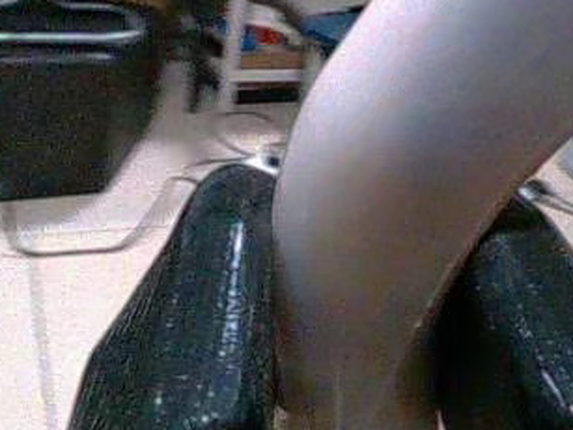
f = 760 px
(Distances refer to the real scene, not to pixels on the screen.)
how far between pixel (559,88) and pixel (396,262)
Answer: 0.021 meters.
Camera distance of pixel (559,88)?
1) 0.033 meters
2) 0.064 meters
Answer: 2
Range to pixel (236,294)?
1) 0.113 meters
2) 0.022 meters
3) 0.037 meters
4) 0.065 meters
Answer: 4
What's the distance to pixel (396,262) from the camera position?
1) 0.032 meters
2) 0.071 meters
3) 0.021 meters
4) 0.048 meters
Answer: 2
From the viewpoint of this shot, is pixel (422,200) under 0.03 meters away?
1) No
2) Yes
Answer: 1
